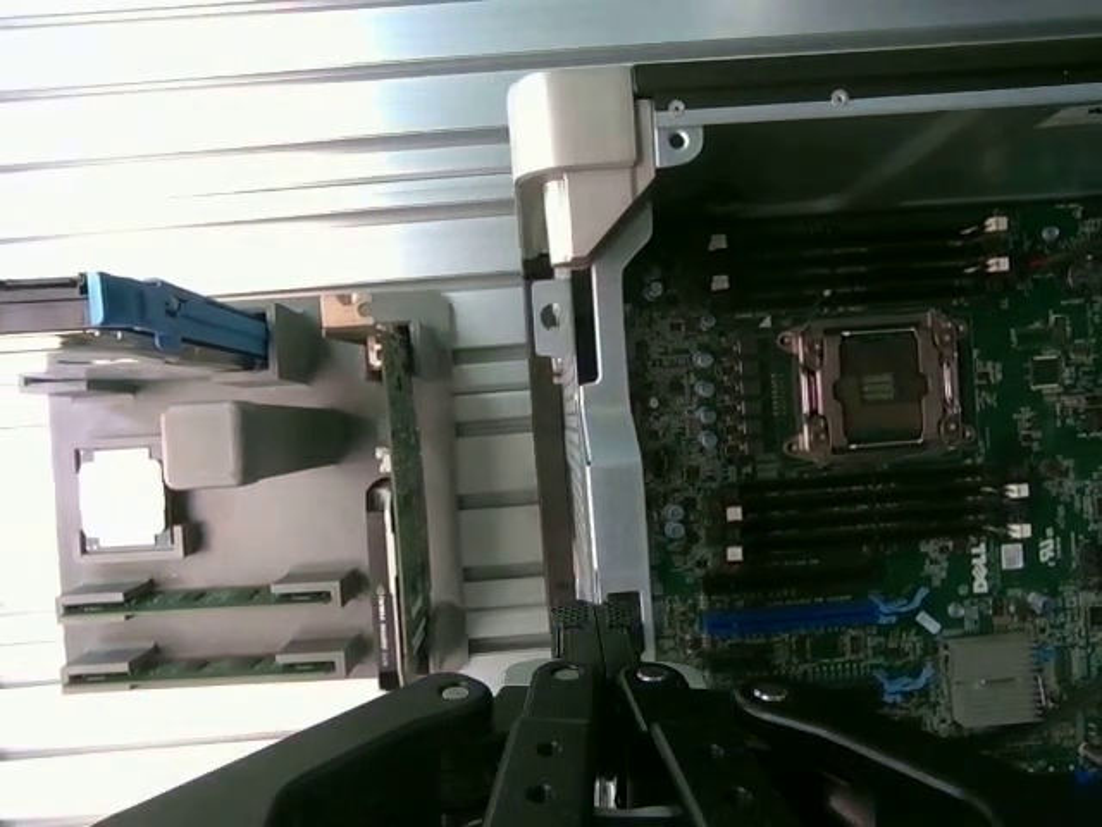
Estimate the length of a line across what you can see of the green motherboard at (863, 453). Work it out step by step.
Actual span ≈ 25.1 cm
Opposite edges: (863, 216), (863, 691)
Span in the image = 691 - 216 = 475 px
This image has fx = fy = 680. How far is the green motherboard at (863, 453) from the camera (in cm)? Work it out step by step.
Distance from the camera = focal length × actual span / span in the image = 680 × 25.1 / 475 = 35.9 cm
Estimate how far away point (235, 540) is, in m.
0.362
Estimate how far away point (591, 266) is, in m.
0.220
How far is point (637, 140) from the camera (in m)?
0.205
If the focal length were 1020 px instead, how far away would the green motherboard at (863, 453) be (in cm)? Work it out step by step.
Distance from the camera = focal length × actual span / span in the image = 1020 × 25.1 / 475 = 53.9 cm
